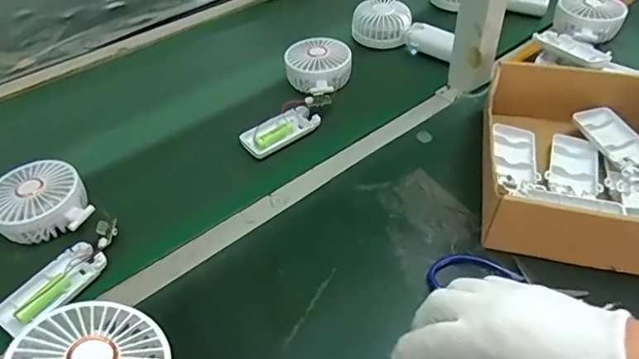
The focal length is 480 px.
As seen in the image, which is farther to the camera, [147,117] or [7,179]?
[147,117]

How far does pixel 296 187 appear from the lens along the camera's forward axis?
50.8cm

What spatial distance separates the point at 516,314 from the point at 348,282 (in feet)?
0.517

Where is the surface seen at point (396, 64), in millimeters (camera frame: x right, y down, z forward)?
(108, -160, 668)

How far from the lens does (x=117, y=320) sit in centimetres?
31.3

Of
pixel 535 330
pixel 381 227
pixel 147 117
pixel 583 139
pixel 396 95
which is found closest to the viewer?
pixel 535 330

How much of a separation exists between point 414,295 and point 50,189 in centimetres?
36.6

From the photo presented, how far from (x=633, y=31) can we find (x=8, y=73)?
3.099ft

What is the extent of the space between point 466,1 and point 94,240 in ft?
1.515

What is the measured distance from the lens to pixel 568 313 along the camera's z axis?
0.294m

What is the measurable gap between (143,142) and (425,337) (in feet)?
1.707

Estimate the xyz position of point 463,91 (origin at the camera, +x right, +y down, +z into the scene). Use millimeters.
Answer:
(180, -110, 600)

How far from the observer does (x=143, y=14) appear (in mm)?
819

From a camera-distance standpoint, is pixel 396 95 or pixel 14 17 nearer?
pixel 396 95

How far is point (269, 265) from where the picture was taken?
0.437 meters

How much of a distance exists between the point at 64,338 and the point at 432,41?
1.869 feet

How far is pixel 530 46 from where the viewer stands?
629mm

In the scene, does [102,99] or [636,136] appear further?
[102,99]

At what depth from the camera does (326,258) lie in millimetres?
441

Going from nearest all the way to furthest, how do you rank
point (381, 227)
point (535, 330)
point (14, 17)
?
point (535, 330) < point (381, 227) < point (14, 17)

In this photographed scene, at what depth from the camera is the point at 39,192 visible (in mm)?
474

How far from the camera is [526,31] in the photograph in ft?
2.529

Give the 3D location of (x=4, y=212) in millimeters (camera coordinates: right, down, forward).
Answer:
(-300, 31, 457)
